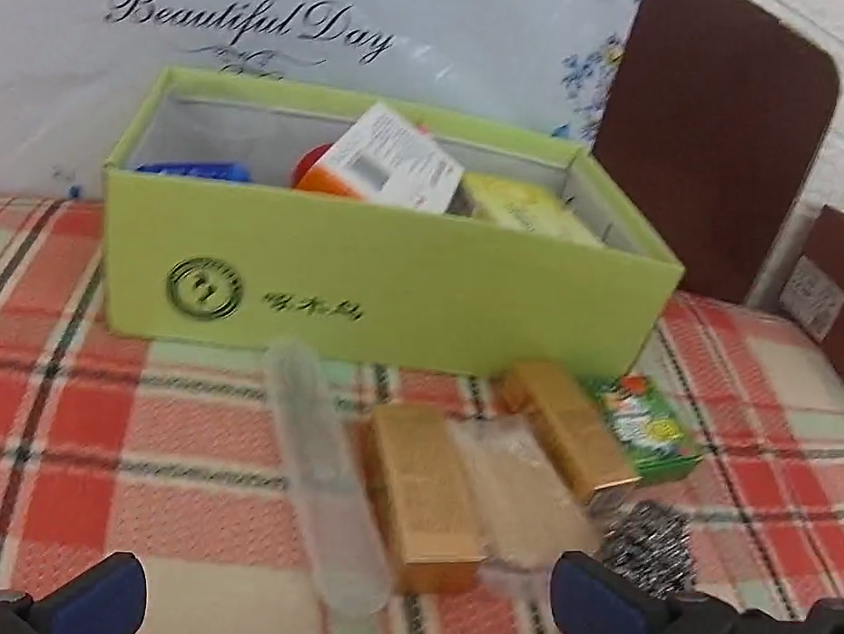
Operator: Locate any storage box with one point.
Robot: x=392, y=287
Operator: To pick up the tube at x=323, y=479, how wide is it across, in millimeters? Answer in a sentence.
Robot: A grasp on the tube at x=323, y=479 requires a jaw opening of about 30 millimetres.
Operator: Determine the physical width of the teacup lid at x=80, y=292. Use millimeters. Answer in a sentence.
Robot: The camera can't see the teacup lid from here.
